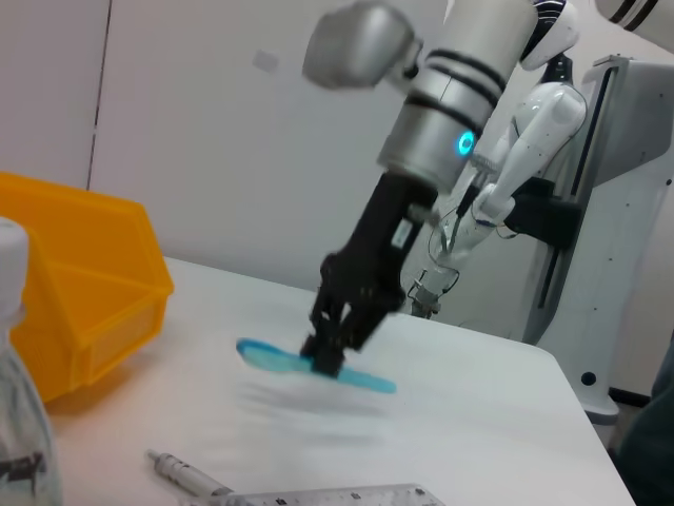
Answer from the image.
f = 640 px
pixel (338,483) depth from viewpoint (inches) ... 15
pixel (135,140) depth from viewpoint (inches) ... 32
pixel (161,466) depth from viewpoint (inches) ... 14
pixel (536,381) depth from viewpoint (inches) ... 25
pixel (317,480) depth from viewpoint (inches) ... 15
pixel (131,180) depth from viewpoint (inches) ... 32
